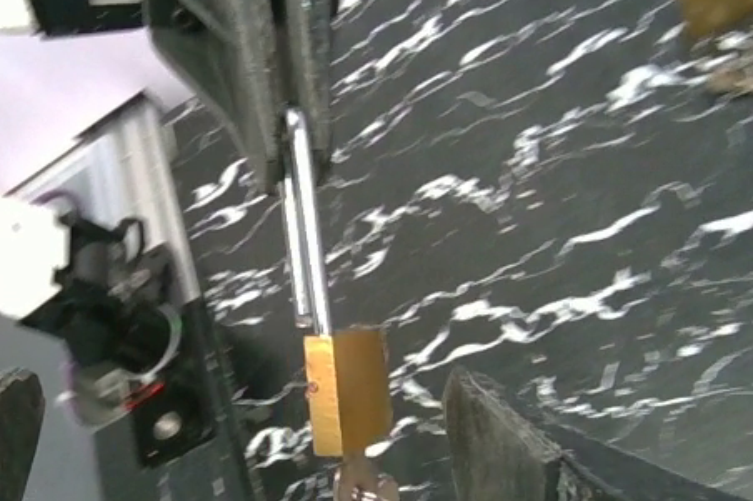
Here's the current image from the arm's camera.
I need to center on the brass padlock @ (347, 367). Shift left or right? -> Right
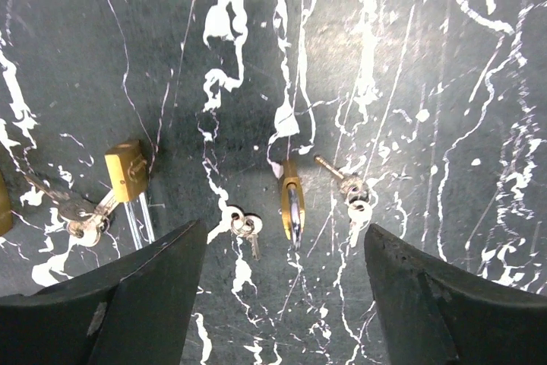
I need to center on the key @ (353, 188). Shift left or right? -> Right
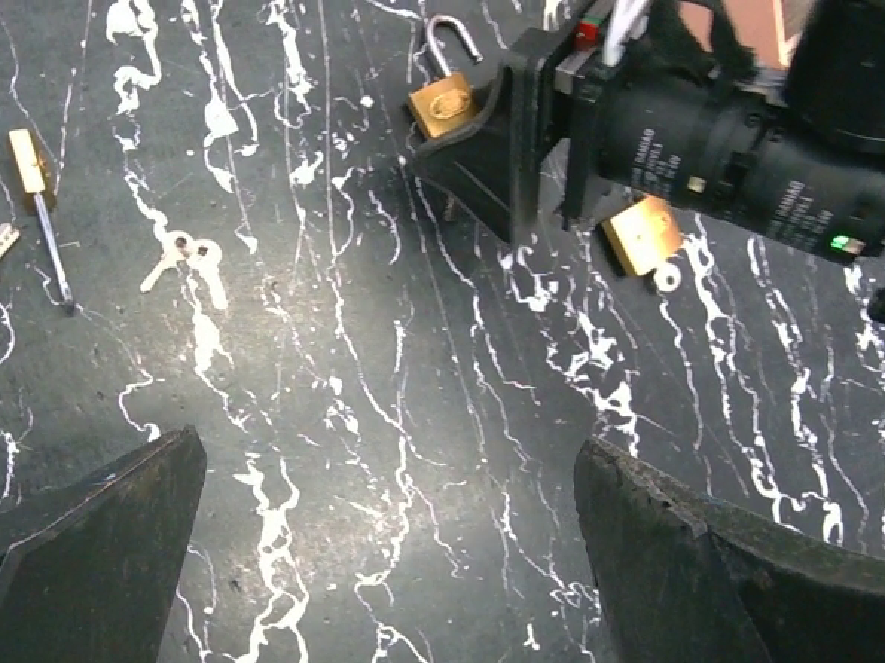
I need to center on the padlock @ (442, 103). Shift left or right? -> Right
